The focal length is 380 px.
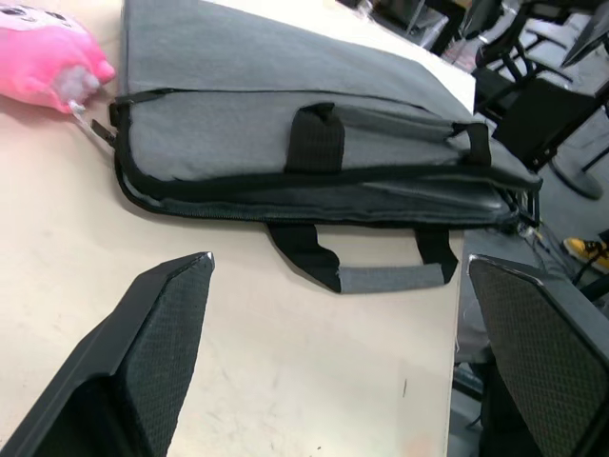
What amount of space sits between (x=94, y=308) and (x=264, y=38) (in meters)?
0.281

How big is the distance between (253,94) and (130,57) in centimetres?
9.3

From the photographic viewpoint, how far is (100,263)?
0.205 metres

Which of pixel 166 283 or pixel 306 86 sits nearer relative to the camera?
pixel 166 283

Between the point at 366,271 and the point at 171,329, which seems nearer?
the point at 171,329

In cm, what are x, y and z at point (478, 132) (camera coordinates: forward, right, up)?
(30.6, 14.5, 7.6)

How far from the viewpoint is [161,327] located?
0.069m

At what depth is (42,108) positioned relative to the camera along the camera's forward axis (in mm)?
266

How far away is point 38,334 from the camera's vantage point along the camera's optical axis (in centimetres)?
17.4

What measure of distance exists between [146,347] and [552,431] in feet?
0.245

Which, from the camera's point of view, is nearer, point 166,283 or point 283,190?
point 166,283

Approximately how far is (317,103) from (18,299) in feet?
0.715

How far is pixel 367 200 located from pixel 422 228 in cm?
6.6

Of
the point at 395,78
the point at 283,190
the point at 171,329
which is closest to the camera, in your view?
the point at 171,329

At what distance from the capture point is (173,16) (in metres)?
0.331

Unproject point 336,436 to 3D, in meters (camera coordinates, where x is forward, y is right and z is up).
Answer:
(0.184, 0.017, -0.104)

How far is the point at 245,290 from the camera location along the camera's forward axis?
222 mm

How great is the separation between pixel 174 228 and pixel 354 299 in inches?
4.82

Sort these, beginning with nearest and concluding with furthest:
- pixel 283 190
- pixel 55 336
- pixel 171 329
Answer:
pixel 171 329 < pixel 55 336 < pixel 283 190

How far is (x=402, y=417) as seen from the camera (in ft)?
0.659

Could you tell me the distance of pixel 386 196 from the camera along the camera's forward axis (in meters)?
0.276

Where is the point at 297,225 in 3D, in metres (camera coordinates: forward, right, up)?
(0.266, -0.003, 0.001)

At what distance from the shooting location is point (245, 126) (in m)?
0.261
